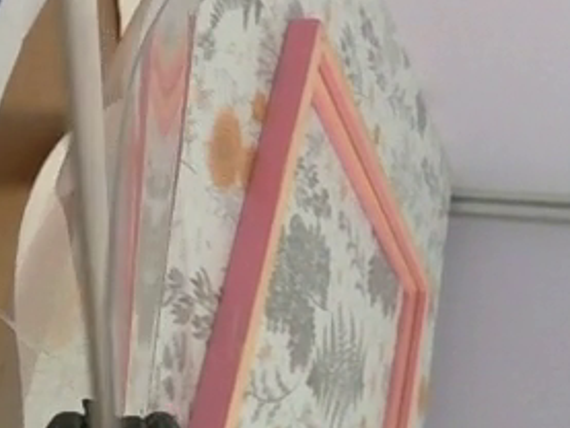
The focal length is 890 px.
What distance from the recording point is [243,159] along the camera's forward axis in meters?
0.530

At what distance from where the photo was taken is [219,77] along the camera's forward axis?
488mm

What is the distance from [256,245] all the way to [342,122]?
182mm

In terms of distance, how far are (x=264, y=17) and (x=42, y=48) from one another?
0.243 meters

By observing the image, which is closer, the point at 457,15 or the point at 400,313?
the point at 457,15

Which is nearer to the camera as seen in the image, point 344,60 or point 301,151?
point 301,151

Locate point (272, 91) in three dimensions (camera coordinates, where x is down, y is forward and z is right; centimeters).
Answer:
(-7.7, 56.4, -0.9)

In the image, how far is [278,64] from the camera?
57.2 cm

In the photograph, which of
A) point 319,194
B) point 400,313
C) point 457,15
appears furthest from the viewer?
point 400,313

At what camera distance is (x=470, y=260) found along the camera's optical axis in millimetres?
1162

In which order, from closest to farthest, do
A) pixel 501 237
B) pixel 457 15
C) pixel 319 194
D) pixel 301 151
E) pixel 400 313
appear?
pixel 301 151, pixel 319 194, pixel 457 15, pixel 400 313, pixel 501 237

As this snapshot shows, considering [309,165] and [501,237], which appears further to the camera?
[501,237]

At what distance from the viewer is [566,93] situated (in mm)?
917

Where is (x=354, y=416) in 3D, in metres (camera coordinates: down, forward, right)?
(0.167, 0.785, 0.053)

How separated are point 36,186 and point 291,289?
31.5 centimetres

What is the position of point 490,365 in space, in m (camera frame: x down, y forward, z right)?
(0.170, 1.111, 0.227)

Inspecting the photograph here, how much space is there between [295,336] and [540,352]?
550 millimetres

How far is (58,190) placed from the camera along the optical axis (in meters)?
0.336

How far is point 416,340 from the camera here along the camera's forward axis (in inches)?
36.29

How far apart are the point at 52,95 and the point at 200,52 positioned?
0.484 ft

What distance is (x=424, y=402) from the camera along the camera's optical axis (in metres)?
1.073

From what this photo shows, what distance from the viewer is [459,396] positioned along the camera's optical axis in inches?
43.57

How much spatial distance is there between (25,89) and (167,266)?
0.518 ft
